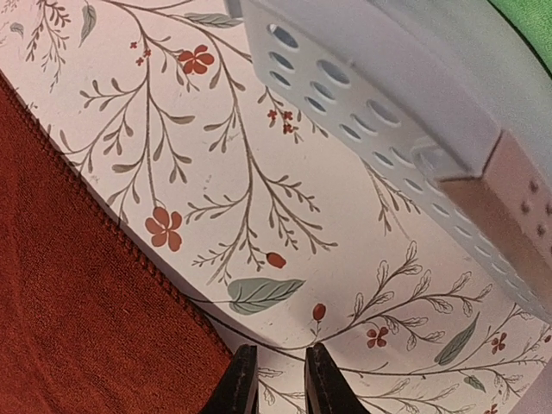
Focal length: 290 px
Tell me how far into the scene the spot at pixel [492, 306] sits, measured from the camera. Measure in cm. Number only. -> 12.5
Camera-to-spot at pixel [222, 385] range? Measure in cm. Number only. -> 6.7
If you stretched a string from the spot at pixel [335, 195] straight to the spot at pixel [505, 75], how long would it be? Measure in cm. Number only. -> 12.0
How far from the camera would you say the spot at pixel [335, 195] is? Measure in cm. Number only. -> 12.0
How much is the distance from the spot at pixel [222, 385] to the spot at pixel [492, 306]? Measure in cm. Number only. -> 14.6
